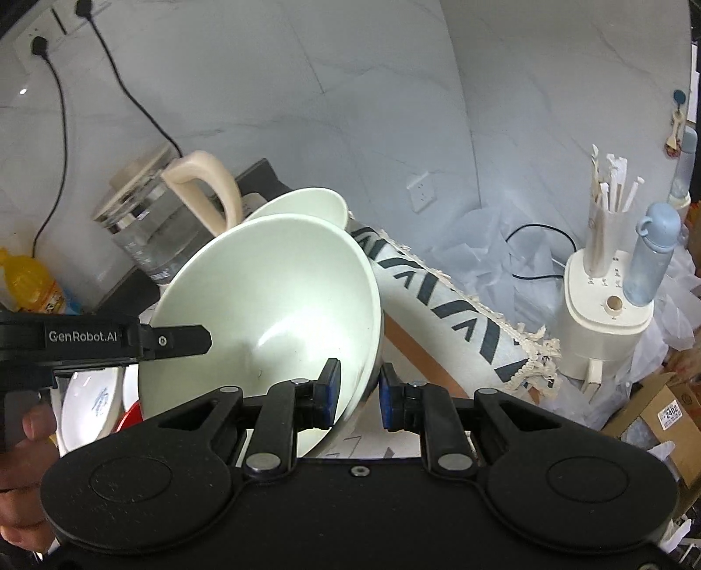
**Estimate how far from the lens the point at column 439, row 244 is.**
96.5 cm

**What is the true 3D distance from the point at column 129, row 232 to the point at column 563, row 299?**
73.0 cm

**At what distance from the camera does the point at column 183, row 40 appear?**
35.4 cm

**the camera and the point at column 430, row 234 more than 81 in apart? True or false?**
false

